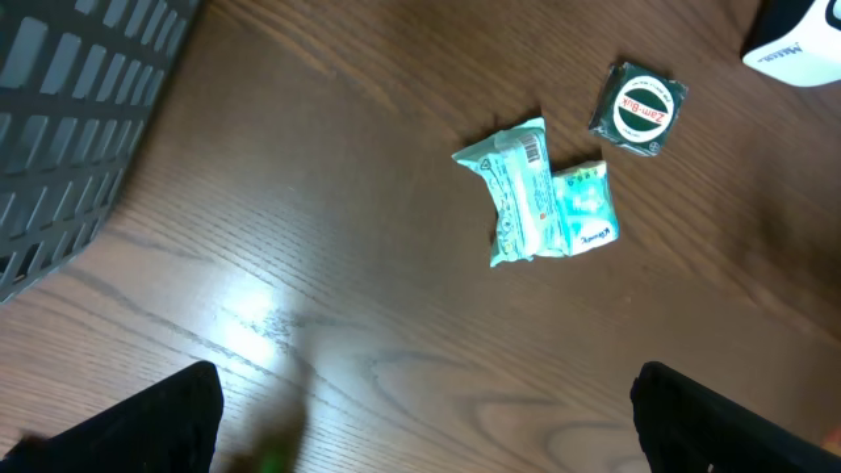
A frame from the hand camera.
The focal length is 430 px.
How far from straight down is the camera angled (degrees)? 15°
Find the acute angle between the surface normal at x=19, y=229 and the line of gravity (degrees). 84°
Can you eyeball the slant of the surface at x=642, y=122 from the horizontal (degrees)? 12°
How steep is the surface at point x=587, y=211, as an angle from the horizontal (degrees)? 8°
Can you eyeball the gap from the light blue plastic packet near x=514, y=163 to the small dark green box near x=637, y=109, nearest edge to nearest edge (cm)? 4 centimeters
